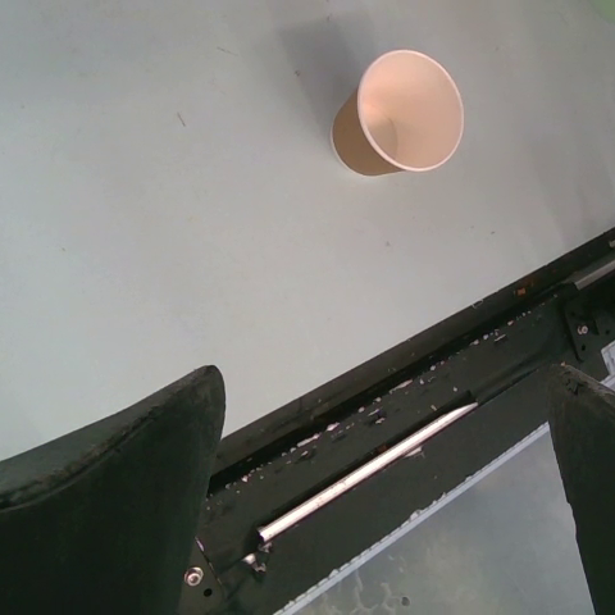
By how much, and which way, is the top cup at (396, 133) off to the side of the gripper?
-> 0.9 cm right
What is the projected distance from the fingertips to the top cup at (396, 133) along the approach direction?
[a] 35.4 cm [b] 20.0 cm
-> a
